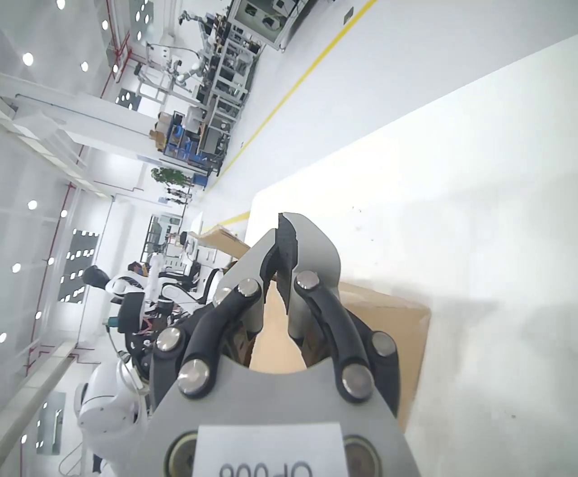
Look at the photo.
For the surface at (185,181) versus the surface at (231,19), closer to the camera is the surface at (231,19).
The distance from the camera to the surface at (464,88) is 0.26 m.
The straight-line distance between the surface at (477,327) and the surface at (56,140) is 7.09 m.
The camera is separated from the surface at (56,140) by 4.53 m.
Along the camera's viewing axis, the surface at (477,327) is 0.21 m out.
